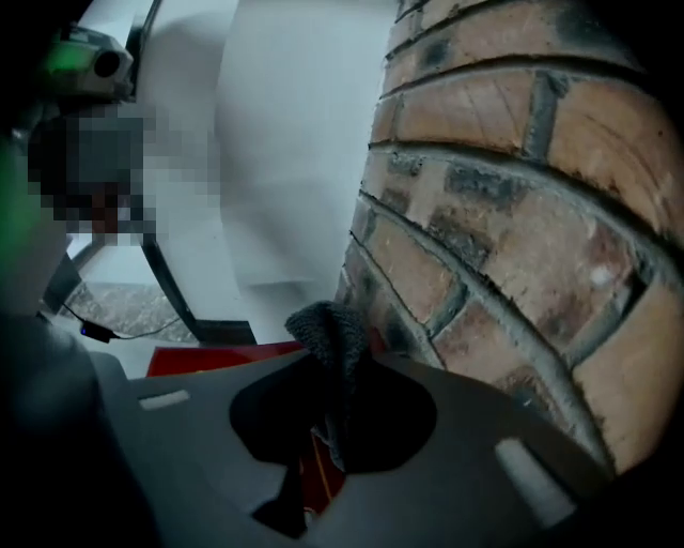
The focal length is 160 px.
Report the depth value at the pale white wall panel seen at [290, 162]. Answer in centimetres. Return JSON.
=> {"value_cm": 16.8}
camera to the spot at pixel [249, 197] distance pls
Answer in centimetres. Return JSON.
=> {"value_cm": 18.4}
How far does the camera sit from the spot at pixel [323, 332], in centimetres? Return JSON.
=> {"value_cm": 9.1}
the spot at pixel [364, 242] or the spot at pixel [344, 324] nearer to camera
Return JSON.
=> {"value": "spot at pixel [344, 324]"}
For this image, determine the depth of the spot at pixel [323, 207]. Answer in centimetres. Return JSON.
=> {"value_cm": 21.1}
